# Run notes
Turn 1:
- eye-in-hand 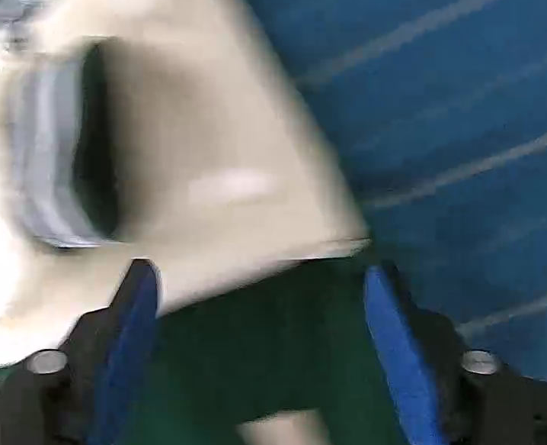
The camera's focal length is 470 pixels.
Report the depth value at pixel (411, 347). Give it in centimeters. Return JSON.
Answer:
{"result_cm": 8.7}
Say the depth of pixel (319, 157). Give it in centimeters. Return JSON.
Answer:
{"result_cm": 17.6}
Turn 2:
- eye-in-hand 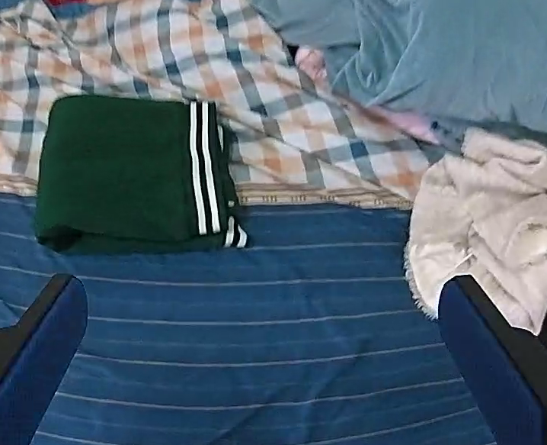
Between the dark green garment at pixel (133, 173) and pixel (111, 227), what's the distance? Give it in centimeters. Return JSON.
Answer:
{"result_cm": 9.5}
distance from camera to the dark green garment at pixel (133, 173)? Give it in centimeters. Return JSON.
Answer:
{"result_cm": 69.6}
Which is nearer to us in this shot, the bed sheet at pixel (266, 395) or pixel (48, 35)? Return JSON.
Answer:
{"result": "bed sheet at pixel (266, 395)"}
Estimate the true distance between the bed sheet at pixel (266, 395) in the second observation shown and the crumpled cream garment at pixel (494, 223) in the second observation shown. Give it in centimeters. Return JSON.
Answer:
{"result_cm": 42.2}
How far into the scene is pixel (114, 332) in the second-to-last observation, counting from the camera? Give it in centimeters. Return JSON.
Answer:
{"result_cm": 8.5}
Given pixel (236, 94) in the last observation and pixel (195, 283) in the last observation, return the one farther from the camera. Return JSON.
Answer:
{"result": "pixel (236, 94) in the last observation"}
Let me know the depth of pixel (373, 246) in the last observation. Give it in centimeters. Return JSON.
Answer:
{"result_cm": 76.2}
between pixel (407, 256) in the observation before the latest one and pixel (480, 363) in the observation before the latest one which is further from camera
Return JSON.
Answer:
{"result": "pixel (407, 256) in the observation before the latest one"}
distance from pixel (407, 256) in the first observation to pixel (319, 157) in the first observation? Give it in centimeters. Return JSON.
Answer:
{"result_cm": 5.0}
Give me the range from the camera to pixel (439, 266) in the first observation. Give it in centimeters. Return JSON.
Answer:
{"result_cm": 16.3}
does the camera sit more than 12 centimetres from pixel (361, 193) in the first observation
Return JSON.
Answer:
{"result": true}
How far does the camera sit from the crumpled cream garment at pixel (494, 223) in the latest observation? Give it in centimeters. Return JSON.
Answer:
{"result_cm": 67.1}
